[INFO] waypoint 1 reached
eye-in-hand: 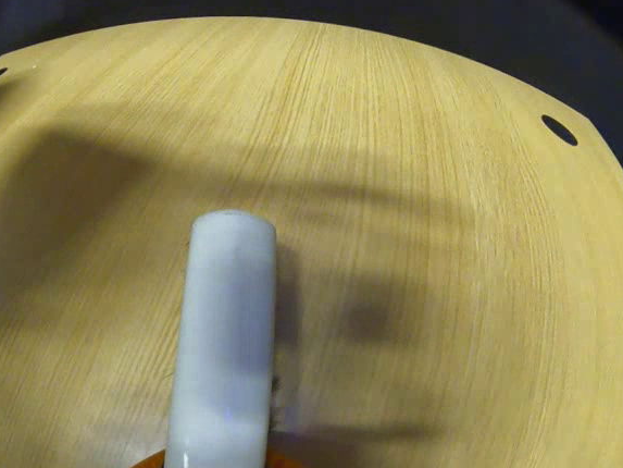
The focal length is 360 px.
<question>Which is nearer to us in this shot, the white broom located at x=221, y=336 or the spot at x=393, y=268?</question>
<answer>the white broom located at x=221, y=336</answer>
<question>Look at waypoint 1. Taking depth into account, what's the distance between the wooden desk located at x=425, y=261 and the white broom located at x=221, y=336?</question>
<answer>126 millimeters</answer>
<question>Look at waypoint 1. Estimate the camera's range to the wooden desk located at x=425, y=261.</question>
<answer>186 millimeters</answer>
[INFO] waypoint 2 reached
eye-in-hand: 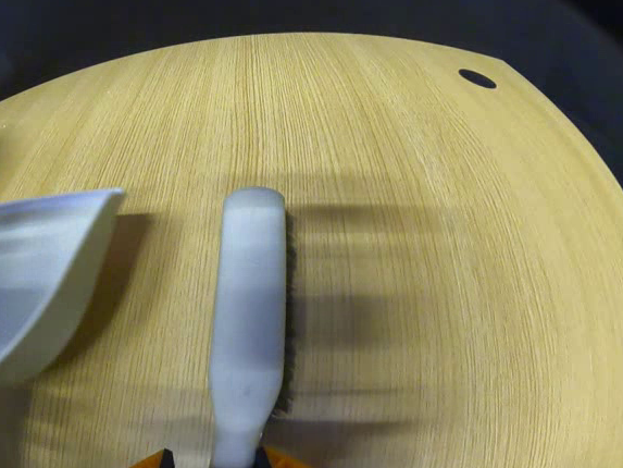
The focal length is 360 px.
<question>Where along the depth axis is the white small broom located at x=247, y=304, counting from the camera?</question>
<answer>157 millimeters</answer>
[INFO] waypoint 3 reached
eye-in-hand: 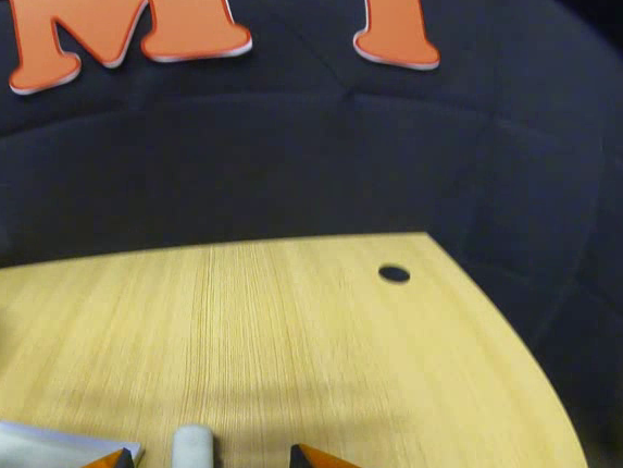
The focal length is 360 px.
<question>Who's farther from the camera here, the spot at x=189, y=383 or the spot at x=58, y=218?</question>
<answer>the spot at x=58, y=218</answer>
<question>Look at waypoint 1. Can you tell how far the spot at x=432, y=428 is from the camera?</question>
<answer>139 millimeters</answer>
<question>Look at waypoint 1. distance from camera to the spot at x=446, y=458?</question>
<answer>132 millimeters</answer>
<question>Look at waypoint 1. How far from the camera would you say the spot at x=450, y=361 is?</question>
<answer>158 millimeters</answer>
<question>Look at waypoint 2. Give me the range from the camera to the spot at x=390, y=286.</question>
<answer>209 millimeters</answer>
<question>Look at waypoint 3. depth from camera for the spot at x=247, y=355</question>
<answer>352 millimeters</answer>
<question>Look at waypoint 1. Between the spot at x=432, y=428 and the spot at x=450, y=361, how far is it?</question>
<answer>38 millimeters</answer>
